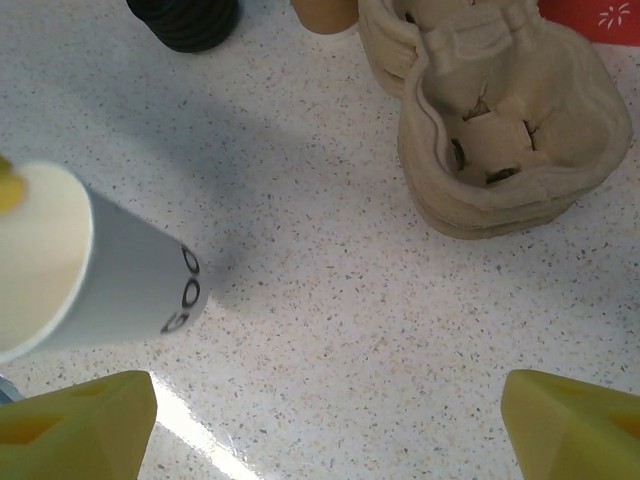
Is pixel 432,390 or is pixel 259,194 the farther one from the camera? pixel 259,194
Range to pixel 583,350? 26.1cm
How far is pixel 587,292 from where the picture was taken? 26.9cm
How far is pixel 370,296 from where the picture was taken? 29.7cm
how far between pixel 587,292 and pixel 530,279 3.7cm
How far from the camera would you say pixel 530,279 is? 27.9cm
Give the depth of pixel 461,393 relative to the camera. 26.9cm
